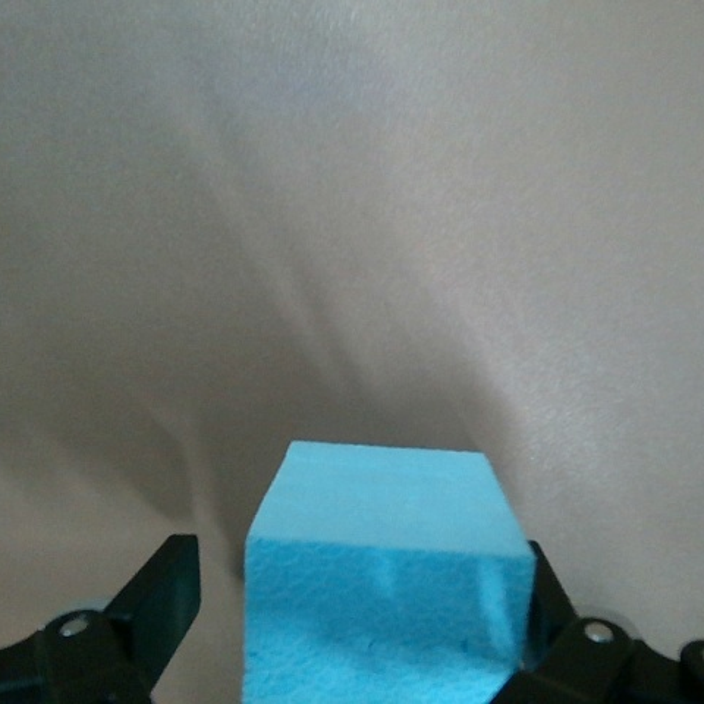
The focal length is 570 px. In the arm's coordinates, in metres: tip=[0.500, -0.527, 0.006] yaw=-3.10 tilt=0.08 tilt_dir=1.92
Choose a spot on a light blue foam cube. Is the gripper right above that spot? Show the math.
Light blue foam cube: at (379, 588)
Where the gripper would land: (354, 573)
Offset right in the image: about 0.008 m
Offset up in the image: about 0.026 m (measured parallel to the ground, though from here the point appears below the landing spot)
Image right, in the arm's axes = (cos(yaw), sin(yaw)) = (cos(-3.10), sin(-3.10)) = (-0.999, -0.042)
Image up, in the arm's axes = (-sin(yaw), cos(yaw)) = (0.042, -0.999)
Move = offset right * image right + offset up * image up = 0.008 * (-0.999, -0.042) + 0.026 * (0.042, -0.999) = (-0.007, -0.026) m
Goal = tip + move = (0.500, -0.527) + (-0.007, -0.026) = (0.493, -0.553) m
Distance to move = sqrt((-0.007)^2 + (-0.026)^2) = 0.027 m
Lined up (within 0.02 m)? 0.027 >= 0.02, so no
